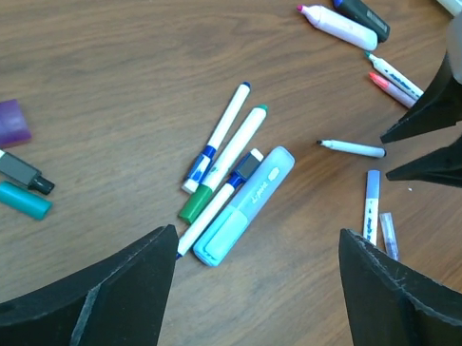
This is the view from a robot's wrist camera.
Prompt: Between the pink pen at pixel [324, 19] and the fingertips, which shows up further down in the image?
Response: The fingertips

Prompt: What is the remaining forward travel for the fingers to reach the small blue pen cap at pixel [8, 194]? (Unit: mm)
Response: 60 millimetres

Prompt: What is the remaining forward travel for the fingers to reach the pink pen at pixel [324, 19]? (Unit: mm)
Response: 292 millimetres

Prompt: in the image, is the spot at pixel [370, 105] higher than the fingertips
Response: Yes

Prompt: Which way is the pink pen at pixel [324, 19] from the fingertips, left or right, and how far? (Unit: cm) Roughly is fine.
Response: Right 6 centimetres

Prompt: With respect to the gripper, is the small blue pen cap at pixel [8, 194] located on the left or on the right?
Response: Left

